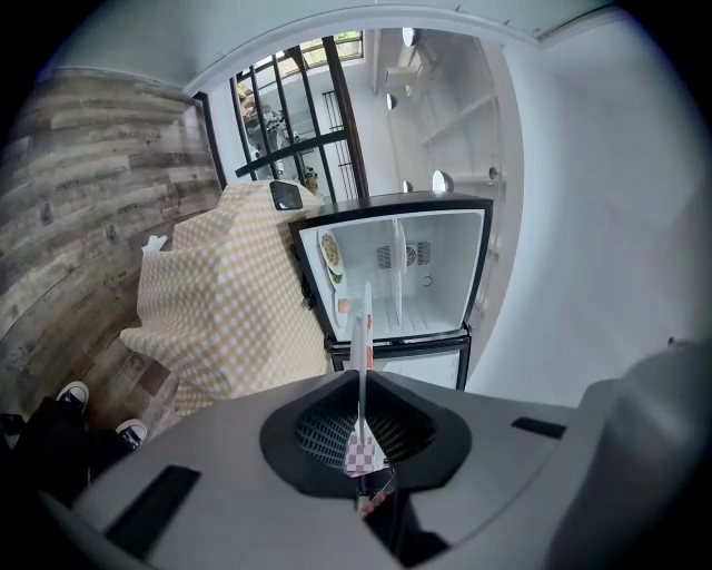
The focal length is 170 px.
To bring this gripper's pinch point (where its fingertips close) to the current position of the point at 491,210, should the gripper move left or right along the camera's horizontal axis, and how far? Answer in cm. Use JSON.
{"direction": "right", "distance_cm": 30.4}

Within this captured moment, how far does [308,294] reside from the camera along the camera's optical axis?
1.596ft

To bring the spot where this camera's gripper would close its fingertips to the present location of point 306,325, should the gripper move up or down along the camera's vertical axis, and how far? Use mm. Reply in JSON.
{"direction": "down", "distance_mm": 64}

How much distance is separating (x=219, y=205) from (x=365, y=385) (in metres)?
0.459

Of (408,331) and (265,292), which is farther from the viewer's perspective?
(408,331)

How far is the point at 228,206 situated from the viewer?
11.29 inches

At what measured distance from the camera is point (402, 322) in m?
0.596

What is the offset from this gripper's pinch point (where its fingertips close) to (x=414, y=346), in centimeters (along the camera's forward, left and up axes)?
(40.7, -17.4, -14.7)

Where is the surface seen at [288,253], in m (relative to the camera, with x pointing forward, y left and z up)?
(0.426, 0.188, 0.087)

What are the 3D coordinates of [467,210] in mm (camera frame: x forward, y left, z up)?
(330, -252, 173)

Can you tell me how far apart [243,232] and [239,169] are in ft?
4.082

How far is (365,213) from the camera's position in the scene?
34.7 centimetres

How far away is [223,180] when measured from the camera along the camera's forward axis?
2.795ft

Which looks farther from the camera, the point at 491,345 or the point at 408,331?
the point at 491,345

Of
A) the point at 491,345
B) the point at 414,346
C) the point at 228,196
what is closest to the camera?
the point at 228,196

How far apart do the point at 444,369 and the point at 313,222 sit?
2.034 feet

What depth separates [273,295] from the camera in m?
0.343

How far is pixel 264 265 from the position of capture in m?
0.327

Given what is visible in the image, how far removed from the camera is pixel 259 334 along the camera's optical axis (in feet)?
0.932

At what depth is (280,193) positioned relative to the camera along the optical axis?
15.73 inches

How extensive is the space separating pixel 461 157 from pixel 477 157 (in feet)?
2.119

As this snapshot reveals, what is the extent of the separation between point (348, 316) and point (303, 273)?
26.5cm

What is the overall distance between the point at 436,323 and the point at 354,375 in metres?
0.550

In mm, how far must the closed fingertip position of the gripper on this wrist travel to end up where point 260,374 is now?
266

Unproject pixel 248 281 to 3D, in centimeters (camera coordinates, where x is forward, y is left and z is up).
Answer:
(27.6, 20.2, 0.8)

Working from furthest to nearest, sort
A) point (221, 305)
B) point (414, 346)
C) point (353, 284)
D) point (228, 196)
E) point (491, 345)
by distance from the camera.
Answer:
point (491, 345), point (353, 284), point (414, 346), point (228, 196), point (221, 305)

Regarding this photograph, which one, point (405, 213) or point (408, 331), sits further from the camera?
point (408, 331)
